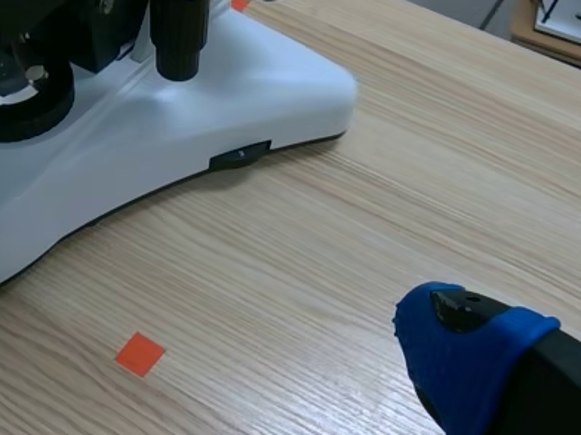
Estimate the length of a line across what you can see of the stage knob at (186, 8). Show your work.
Real span ~ 2.7 cm
Edges: (150, 8), (209, 8)
Span in the image = 209 - 150 = 59 px
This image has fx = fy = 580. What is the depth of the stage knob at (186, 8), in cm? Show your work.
Depth = focal length * real span / span in the image = 580 * 2.7 / 59 = 26.5 cm
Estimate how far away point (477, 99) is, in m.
0.43
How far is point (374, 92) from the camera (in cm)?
42.0
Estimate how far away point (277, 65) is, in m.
0.35
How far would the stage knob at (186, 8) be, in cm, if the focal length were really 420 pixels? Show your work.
Depth = focal length * real span / span in the image = 420 * 2.7 / 59 = 19.2 cm
